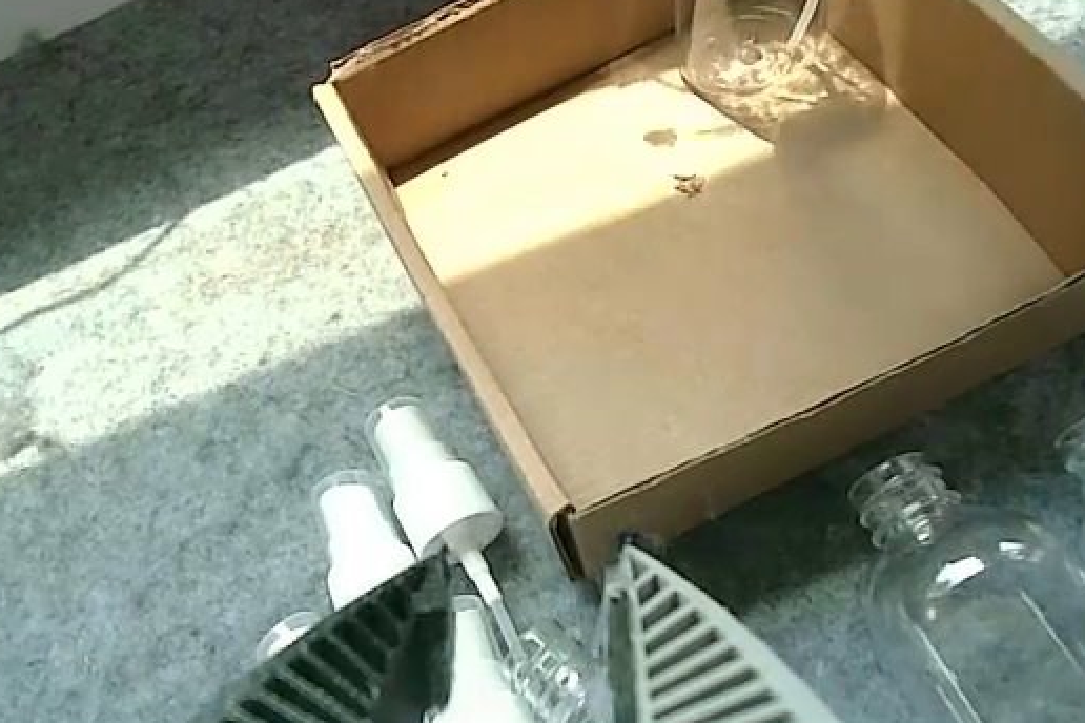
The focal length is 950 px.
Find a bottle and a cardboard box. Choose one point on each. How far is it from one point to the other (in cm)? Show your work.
Bottle: at (1014, 648), depth ≈ 20.1 cm
Cardboard box: at (688, 305), depth ≈ 25.3 cm
Gap in the image plane ≈ 9.8 cm
Depth gap = 25.3 − 20.1 = 5.2 cm
Straight-line distance = √(gap in the image plane² + depth gap²) = √(9.8² + 5.2²) = 11.1 cm
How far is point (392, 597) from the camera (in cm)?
12.7
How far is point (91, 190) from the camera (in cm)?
32.6
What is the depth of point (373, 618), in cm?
12.2
